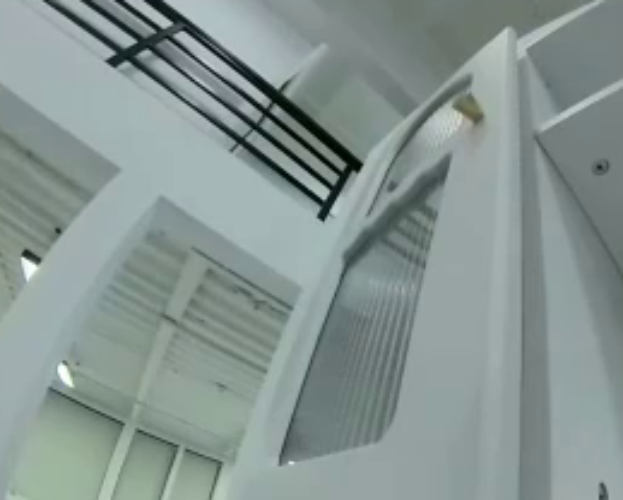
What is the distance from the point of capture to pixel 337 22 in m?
3.530

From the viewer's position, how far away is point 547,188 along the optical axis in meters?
0.234

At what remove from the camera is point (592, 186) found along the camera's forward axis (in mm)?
270

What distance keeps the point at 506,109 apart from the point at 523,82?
6.22 inches

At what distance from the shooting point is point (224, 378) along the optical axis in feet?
12.192

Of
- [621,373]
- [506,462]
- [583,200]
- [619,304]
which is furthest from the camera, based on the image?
[583,200]

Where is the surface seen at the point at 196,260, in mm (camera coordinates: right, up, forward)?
(-660, -48, 2245)

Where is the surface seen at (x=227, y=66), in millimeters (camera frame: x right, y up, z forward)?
(-649, 1295, 2746)

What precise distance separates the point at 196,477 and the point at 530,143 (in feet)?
24.318

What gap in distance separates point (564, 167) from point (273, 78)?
3.458 metres

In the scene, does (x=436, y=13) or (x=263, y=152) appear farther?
(x=436, y=13)

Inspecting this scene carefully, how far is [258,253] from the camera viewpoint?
189.2 cm

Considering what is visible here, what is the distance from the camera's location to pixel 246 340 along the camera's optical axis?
296.9 cm

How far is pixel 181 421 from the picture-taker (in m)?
5.183

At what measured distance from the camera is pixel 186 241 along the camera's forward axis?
193.5cm

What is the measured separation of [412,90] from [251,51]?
5.104ft

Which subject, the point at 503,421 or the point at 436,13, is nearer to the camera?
the point at 503,421

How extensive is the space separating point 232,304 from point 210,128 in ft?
3.755

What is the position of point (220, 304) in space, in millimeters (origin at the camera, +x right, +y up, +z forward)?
(-653, -362, 2733)

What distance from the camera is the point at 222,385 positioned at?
3.888 metres

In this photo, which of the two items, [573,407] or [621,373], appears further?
[621,373]

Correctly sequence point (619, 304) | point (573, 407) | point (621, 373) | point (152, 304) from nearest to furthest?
point (573, 407)
point (621, 373)
point (619, 304)
point (152, 304)

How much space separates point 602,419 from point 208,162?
2.026 meters
